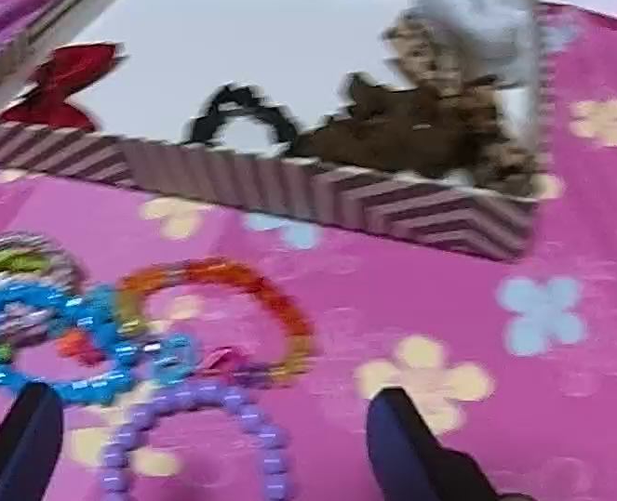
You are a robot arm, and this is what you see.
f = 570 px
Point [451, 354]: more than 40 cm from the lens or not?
no
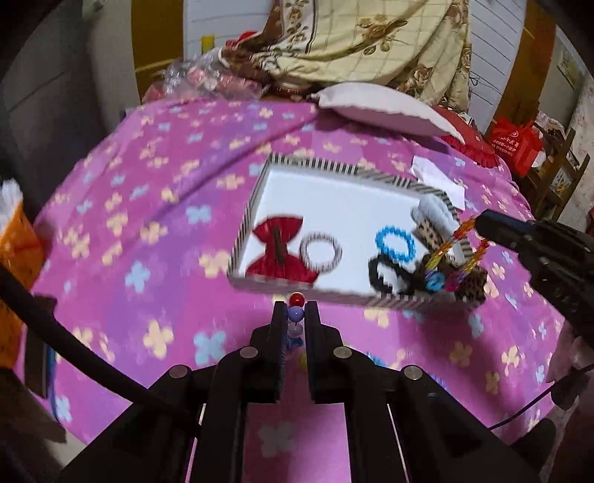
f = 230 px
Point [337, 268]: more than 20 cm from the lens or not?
yes
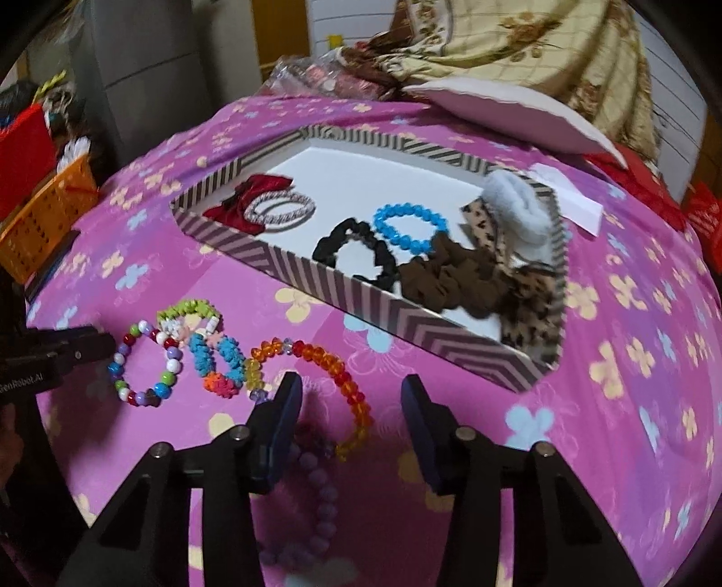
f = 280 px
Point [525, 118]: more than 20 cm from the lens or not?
yes
